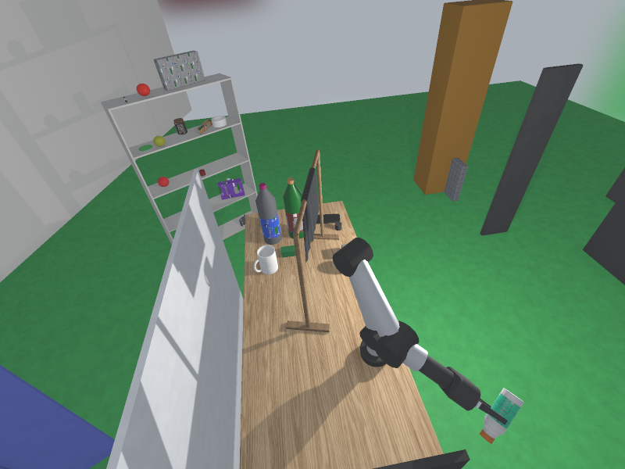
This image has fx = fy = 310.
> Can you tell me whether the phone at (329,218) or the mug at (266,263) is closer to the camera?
mug
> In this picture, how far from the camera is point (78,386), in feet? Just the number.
6.1
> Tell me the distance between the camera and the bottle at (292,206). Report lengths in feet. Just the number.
4.5
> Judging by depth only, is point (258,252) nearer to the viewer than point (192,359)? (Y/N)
N
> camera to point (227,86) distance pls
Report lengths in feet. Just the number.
7.4
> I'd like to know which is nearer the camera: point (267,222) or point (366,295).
point (366,295)
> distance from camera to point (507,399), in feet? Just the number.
2.4
